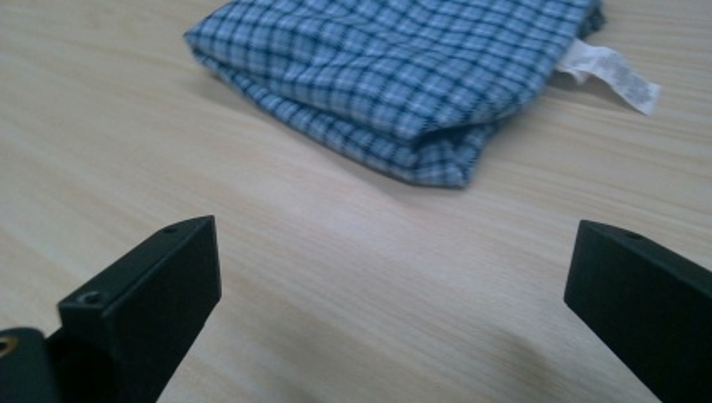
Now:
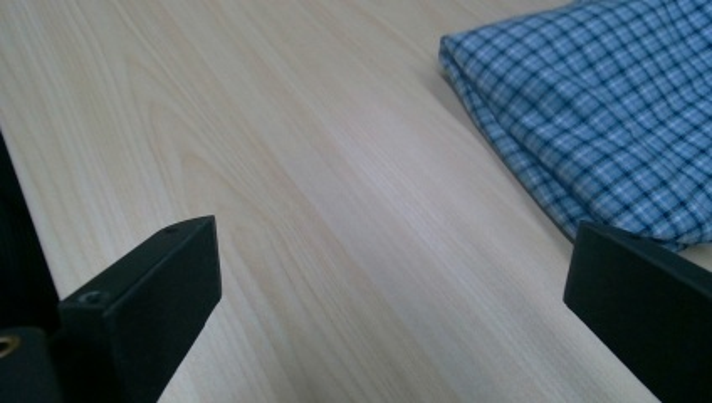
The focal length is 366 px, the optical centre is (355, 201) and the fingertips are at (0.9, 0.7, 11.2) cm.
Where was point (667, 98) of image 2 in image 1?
[419, 2]
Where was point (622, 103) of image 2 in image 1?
[377, 22]
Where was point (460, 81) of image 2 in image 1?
[222, 70]
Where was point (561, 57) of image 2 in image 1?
[300, 3]
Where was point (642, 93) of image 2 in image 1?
[392, 5]
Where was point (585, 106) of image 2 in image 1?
[333, 34]
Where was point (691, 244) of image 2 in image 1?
[493, 121]
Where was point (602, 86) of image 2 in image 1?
[351, 14]
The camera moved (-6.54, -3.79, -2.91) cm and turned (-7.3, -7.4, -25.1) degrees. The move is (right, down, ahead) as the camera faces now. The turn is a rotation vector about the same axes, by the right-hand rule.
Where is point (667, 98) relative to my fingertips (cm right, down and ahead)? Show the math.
In image 1: (419, 2)
Lens distortion: small
Without the rotation = (419, 2) rotated by (7.3, 7.4, 25.1) degrees = (576, -9)
Shift in y = -9 − 98 = -107 px
Pixels from centre = -9 − 201 = -210 px
Depth = (focal length × move down − pixels from centre × move ahead) / shift = (366 × (-3.79) − (-210) × (-2.91)) / (-107) = (-1387.14 − 611.1) / (-107) = -1998.24 / (-107) = 18.7 cm
Right of the camera ≈ 16.1 cm
Down from the camera ≈ -5.3 cm
From the fingertips = (right, down, depth) − fingertips = (16.1, -5.3, 18.7) − (0.9, 0.7, 11.2) = (15.2, -6.0, 7.5) cm
Would closing now pinch that exact spot? no
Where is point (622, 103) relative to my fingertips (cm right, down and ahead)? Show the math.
In image 1: (377, 22)
Lens distortion: small
Without the rotation = (377, 22) rotated by (7.3, 7.4, 25.1) degrees = (520, -5)
Shift in y = -5 − 103 = -108 px
Pixels from centre = -5 − 201 = -206 px
Depth = (focal length × move down − pixels from centre × move ahead) / shift = (366 × (-3.79) − (-206) × (-2.91)) / (-108) = (-1387.14 − 599.46) / (-108) = -1986.6 / (-108) = 18.4 cm
Right of the camera ≈ 13.6 cm
Down from the camera ≈ -5.0 cm
From the fingertips = (right, down, depth) − fingertips = (13.6, -5.0, 18.4) − (0.9, 0.7, 11.2) = (12.7, -5.7, 7.2) cm
Would closing now pinch that exact spot? no
